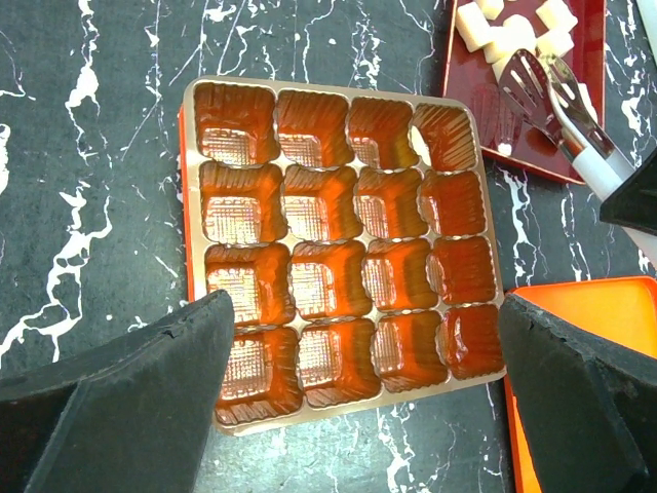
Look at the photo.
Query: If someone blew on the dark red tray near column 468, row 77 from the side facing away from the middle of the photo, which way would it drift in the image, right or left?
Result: Left.
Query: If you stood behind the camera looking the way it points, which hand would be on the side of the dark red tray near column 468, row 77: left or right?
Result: Right.
